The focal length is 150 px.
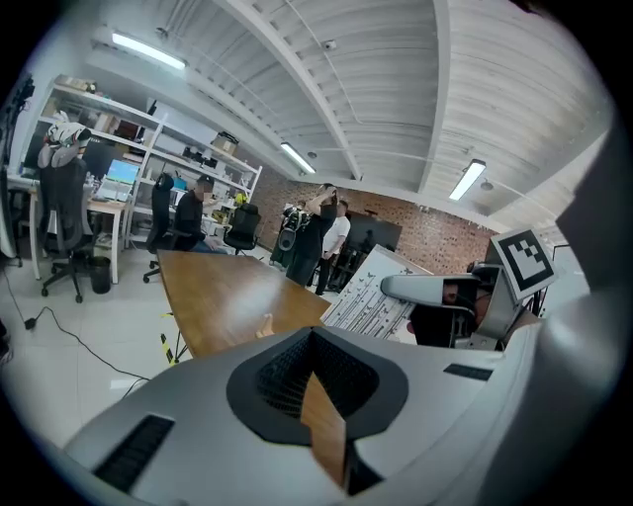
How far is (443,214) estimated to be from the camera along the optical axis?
2.65 metres

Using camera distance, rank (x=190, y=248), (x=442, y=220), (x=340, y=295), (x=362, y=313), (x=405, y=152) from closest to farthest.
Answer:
1. (x=362, y=313)
2. (x=340, y=295)
3. (x=190, y=248)
4. (x=405, y=152)
5. (x=442, y=220)

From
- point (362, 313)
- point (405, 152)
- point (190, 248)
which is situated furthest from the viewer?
point (405, 152)

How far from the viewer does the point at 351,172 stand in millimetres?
3753

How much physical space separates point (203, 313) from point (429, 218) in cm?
387.8

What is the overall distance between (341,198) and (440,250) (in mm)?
2681

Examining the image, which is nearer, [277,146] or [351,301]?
[351,301]

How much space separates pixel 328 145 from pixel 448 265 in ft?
11.96

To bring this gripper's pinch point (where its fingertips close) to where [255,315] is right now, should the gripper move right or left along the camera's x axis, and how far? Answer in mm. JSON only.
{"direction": "left", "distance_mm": 190}

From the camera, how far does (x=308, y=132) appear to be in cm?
260.6

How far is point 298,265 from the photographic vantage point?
149.5cm

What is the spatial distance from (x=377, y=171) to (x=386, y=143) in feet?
3.52

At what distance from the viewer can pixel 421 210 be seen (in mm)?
2884

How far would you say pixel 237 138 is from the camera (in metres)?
2.67

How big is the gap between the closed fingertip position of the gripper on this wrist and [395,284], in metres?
0.10

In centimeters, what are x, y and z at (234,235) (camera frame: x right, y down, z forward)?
(-140.6, -25.6, 249.5)

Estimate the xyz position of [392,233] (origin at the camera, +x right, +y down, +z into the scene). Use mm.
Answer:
(1441, -300, 2553)

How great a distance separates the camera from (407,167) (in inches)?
98.66

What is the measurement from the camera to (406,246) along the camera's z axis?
2.99m

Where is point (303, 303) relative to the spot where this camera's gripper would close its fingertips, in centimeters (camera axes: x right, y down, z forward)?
(-5.4, 18.5, 52.8)

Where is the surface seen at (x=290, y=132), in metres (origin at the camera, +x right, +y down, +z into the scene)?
(-0.503, -2.546, 2.741)

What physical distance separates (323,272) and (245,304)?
200.7 cm

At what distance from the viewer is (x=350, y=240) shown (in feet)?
9.30

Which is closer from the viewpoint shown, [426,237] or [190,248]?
[190,248]

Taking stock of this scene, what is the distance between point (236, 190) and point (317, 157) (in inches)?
86.47

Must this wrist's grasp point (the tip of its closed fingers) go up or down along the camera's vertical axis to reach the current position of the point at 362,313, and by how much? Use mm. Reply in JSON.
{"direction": "down", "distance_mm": 32}

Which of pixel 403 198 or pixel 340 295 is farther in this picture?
pixel 403 198
